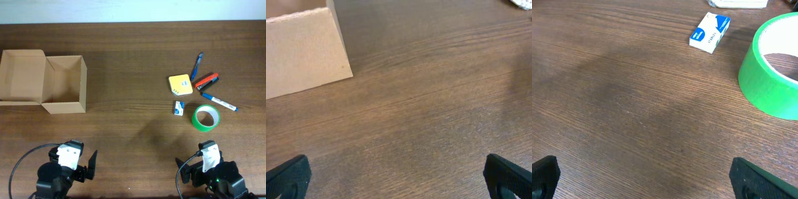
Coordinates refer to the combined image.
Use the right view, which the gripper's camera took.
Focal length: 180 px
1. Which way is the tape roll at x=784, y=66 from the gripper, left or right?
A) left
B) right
B) right
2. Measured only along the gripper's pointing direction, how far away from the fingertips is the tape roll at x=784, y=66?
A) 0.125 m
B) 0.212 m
A) 0.125 m
